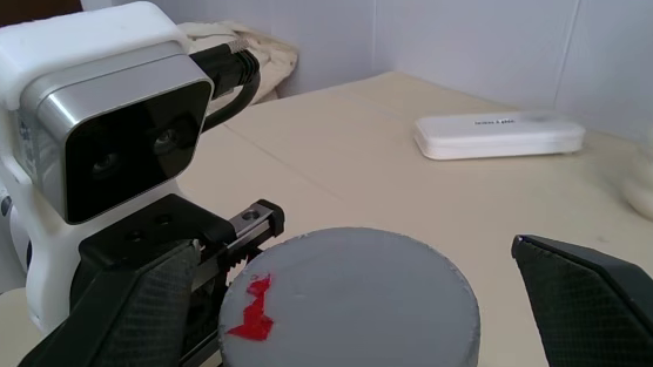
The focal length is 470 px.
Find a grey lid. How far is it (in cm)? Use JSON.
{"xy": [365, 359], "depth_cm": 7.9}
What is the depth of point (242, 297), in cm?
9.3
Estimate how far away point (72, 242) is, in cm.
13.4
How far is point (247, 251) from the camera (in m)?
0.150
